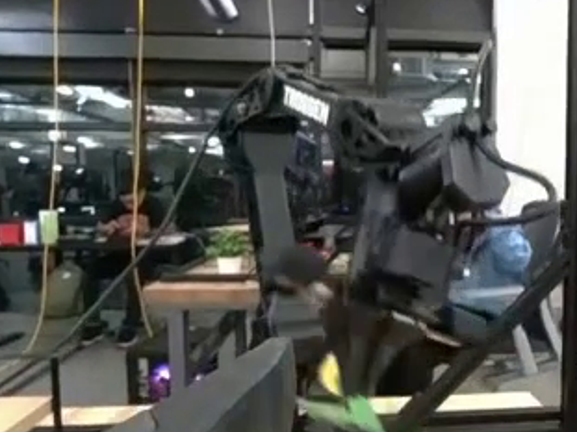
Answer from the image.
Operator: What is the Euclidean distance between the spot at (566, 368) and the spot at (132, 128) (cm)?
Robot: About 442.2 centimeters.
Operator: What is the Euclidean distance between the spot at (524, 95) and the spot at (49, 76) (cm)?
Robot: About 351.5 centimeters.
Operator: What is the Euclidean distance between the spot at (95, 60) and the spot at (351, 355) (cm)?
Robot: About 471.8 centimeters.
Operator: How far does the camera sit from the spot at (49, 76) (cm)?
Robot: About 482.5 centimeters.
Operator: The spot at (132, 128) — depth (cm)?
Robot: About 477.4 centimeters.
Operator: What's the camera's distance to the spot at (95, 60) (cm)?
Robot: About 478.3 centimeters.
